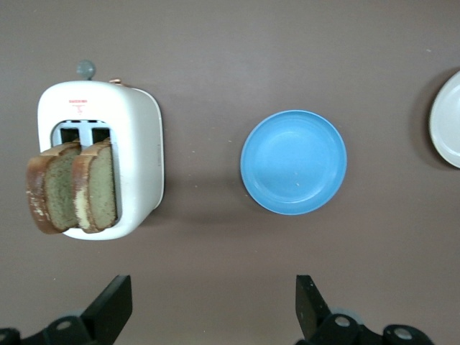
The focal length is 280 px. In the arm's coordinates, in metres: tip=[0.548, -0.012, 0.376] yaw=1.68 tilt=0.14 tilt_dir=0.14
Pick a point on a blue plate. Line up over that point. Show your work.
Blue plate: pixel (295, 152)
Going straight down, the gripper lands at: (226, 162)
Error right in the image: about 0.133 m
Error up in the image: about 0.018 m
Image right, in the arm's axes = (cos(yaw), sin(yaw)) = (cos(1.68), sin(1.68)) = (-0.109, 0.994)
Image up, in the arm's axes = (-sin(yaw), cos(yaw)) = (-0.994, -0.109)
Move = error right * image right + error up * image up = 0.133 * (-0.109, 0.994) + 0.018 * (-0.994, -0.109) = (-0.032, 0.130) m
New position = tip + move = (0.548, -0.012) + (-0.032, 0.130) = (0.516, 0.118) m
Distance to move = sqrt((-0.032)^2 + 0.130^2) = 0.134 m
Lined up before the move (within 0.02 m)? 0.134 >= 0.02, so no
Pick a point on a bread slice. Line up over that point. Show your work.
Bread slice: pixel (48, 174)
Going straight down, the gripper lands at: (226, 162)
Error right in the image: about -0.199 m
Error up in the image: about 0.032 m (measured in the arm's xy plane; from this camera angle, the point appears below the landing spot)
Image right, in the arm's axes = (cos(yaw), sin(yaw)) = (cos(1.68), sin(1.68)) = (-0.109, 0.994)
Image up, in the arm's axes = (-sin(yaw), cos(yaw)) = (-0.994, -0.109)
Move = error right * image right + error up * image up = -0.199 * (-0.109, 0.994) + 0.032 * (-0.994, -0.109) = (-0.010, -0.201) m
New position = tip + move = (0.548, -0.012) + (-0.010, -0.201) = (0.538, -0.213) m
Distance to move = sqrt((-0.010)^2 + (-0.201)^2) = 0.201 m
Lined up before the move (within 0.02 m)? 0.201 >= 0.02, so no
